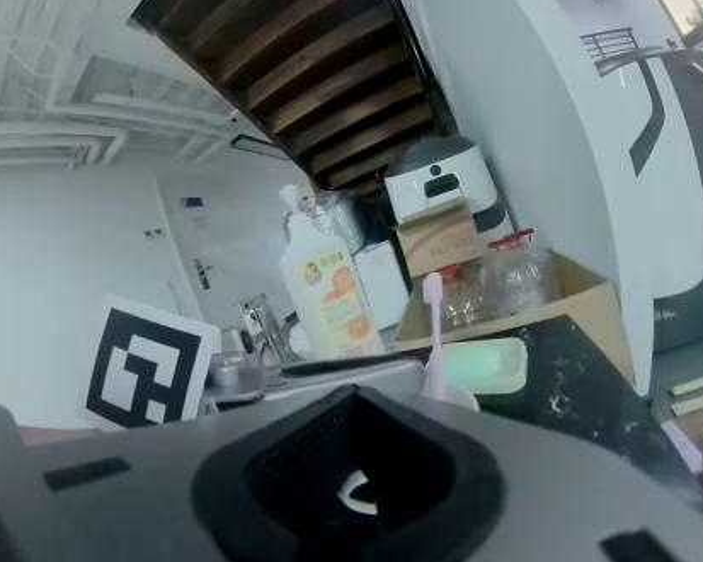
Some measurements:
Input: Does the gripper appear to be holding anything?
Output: No, the gripper doesn't appear to be holding anything.
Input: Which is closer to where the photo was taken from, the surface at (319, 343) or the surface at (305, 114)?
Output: Between the surface at (319, 343) and the surface at (305, 114), the one that comes first in depth is the surface at (319, 343).
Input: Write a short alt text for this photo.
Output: A tilted wide-angle view from a gripper camera shows a cluttered dark counter beneath wooden stairs in a white room.
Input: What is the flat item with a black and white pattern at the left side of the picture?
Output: It is a white square marker card printed with a black and white block pattern.
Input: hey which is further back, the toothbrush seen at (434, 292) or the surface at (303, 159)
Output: Ranking the toothbrush seen at (434, 292) and the surface at (303, 159) by depth, the farther comes out as the surface at (303, 159).
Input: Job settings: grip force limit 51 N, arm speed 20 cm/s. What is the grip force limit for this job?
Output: The grip force limit is 51 N.
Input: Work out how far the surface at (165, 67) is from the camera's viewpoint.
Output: The depth of the surface at (165, 67) is 3.8 ft.
